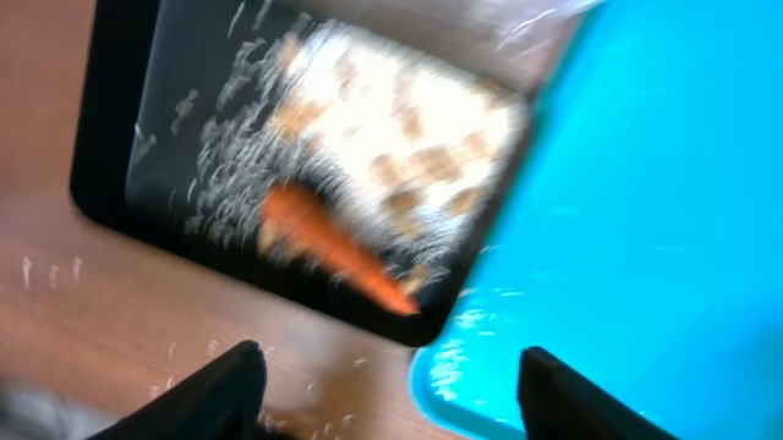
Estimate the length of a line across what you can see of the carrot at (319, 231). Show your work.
Actual size ≈ 12.3 cm
Endpoints: (267, 195), (403, 290)
Size in pixels = √((403 − 267)² + (290 − 195)²) = 166 px
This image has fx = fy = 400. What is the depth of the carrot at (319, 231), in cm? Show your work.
Distance from the camera = focal length × actual size / size in pixels = 400 × 12.3 / 166 = 29.6 cm
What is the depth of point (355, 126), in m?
0.27
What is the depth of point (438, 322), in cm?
30.3
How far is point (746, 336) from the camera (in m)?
0.29
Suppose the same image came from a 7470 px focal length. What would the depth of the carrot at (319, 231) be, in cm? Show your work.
Distance from the camera = focal length × actual size / size in pixels = 7470 × 12.3 / 166 = 553.5 cm
